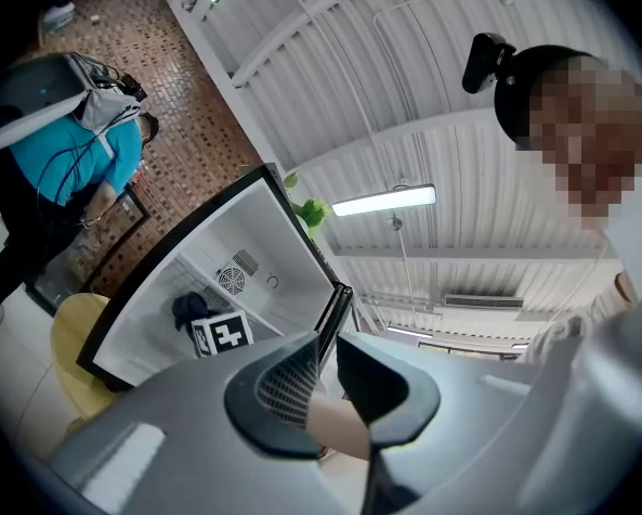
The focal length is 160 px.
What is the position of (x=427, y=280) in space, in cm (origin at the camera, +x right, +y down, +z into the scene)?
(192.7, 42.7, 264.8)

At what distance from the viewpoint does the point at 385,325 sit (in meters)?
4.27

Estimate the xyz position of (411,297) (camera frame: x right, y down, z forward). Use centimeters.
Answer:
(182.1, 82.0, 298.7)

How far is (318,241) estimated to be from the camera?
2.86 meters

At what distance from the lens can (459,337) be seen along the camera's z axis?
126.77 inches

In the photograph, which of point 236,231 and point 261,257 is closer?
point 236,231

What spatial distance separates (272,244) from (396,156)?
1.79m

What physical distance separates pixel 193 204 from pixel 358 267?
2897mm

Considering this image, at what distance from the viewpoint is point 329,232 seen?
3.02 m

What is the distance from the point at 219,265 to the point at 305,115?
2.08m

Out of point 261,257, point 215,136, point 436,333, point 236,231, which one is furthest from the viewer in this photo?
point 436,333

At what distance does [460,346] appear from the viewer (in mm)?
3172

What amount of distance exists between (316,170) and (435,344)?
16.185ft

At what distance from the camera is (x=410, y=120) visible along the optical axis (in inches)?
46.16

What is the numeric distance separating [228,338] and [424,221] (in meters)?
2.37

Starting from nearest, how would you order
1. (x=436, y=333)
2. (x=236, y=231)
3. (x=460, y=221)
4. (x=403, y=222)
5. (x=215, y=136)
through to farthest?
(x=236, y=231) < (x=215, y=136) < (x=460, y=221) < (x=403, y=222) < (x=436, y=333)

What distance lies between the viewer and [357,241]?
9.339 ft

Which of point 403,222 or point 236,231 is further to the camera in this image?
point 403,222

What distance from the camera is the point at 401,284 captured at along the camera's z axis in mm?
3078

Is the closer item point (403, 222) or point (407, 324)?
point (403, 222)

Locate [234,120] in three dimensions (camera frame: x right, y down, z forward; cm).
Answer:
(-107.9, -165.5, 151.8)

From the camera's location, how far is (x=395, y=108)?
1.15m

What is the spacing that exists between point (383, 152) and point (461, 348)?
4.91 meters
